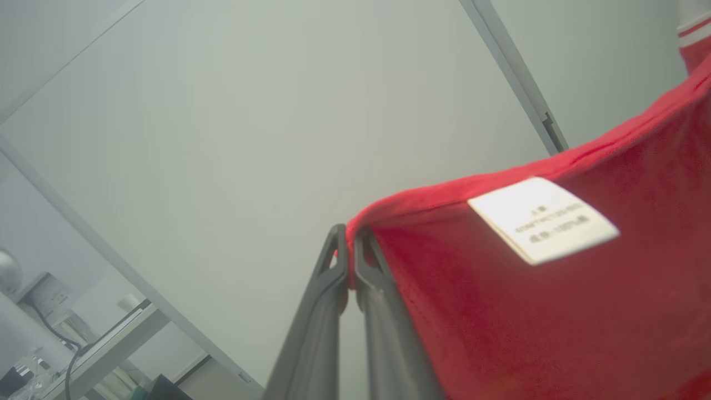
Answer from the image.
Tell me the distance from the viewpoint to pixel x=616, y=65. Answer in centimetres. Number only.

72.6

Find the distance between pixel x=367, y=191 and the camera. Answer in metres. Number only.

0.620

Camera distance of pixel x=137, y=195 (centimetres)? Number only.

52.3

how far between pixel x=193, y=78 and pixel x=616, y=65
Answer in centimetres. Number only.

107.1

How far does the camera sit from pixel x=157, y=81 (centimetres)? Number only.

51.6

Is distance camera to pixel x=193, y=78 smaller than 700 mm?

Yes

